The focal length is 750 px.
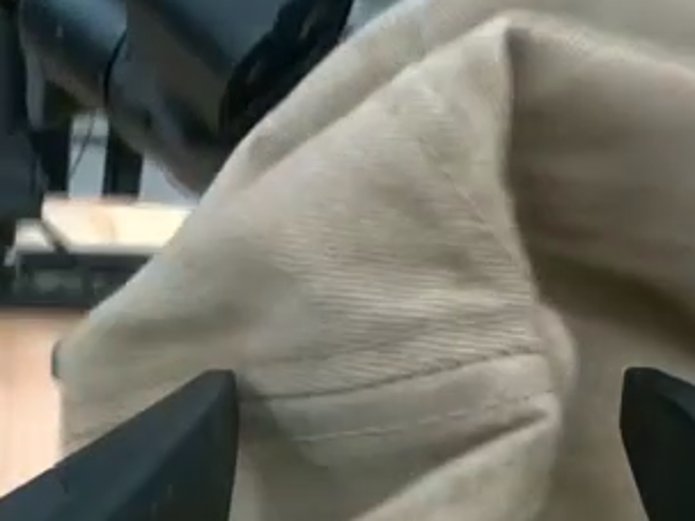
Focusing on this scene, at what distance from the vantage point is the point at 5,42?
21.11 inches

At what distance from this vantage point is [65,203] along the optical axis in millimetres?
788

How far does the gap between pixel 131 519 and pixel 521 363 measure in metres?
0.056

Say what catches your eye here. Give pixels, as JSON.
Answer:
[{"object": "crown", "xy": [530, 232]}]

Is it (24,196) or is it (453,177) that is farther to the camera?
(24,196)

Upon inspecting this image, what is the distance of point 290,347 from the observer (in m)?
0.112

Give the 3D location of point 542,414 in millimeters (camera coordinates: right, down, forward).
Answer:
(27, 21, 101)

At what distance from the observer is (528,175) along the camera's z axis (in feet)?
0.378

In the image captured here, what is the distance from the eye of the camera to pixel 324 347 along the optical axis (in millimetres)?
109

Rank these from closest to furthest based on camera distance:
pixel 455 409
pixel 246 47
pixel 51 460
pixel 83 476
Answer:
pixel 83 476, pixel 455 409, pixel 246 47, pixel 51 460

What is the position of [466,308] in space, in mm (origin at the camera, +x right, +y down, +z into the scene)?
(17, 7, 104)

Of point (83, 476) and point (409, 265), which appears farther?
point (409, 265)

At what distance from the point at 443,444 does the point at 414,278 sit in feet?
0.077

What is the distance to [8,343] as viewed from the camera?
0.628 meters

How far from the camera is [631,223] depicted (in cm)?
11.4

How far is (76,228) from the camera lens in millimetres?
760

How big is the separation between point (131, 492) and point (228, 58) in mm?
115

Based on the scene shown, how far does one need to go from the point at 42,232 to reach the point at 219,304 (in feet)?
2.199
